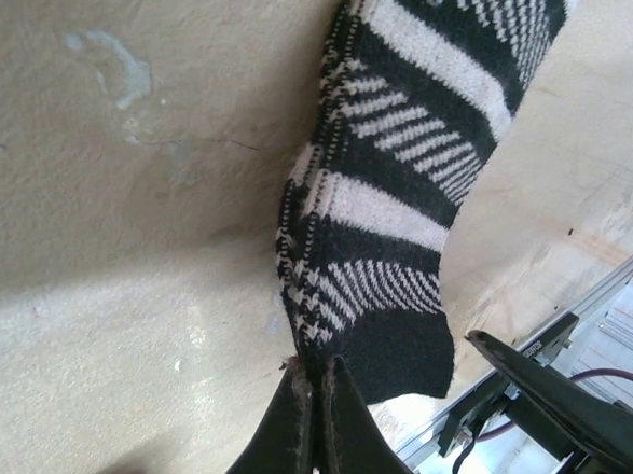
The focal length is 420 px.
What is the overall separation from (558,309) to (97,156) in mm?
418

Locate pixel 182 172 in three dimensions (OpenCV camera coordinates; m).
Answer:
(-0.028, -0.014, 0.088)

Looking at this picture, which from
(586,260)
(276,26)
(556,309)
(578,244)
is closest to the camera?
(276,26)

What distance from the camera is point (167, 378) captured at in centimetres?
11.7

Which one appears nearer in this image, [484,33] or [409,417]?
[484,33]

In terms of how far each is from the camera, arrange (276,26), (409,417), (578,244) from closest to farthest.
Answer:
(276,26)
(409,417)
(578,244)

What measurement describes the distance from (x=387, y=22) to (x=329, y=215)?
0.04 m

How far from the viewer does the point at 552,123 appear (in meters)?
0.19

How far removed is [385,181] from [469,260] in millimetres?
120

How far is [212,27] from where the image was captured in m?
0.08

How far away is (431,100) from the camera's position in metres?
0.10

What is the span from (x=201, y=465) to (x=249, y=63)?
13.9 cm

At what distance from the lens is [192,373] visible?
4.82 inches

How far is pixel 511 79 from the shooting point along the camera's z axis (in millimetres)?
120

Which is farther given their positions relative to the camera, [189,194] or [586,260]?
[586,260]

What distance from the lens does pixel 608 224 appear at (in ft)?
1.13

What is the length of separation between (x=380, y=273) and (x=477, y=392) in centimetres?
29.0

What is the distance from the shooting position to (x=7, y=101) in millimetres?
63

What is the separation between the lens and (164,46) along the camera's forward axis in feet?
0.24

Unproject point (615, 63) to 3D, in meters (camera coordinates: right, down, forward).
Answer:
(0.139, -0.081, 0.195)

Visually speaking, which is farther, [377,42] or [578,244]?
[578,244]

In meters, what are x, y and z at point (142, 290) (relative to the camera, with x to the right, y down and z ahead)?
(-0.040, 0.012, 0.097)

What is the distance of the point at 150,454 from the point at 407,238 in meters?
0.10
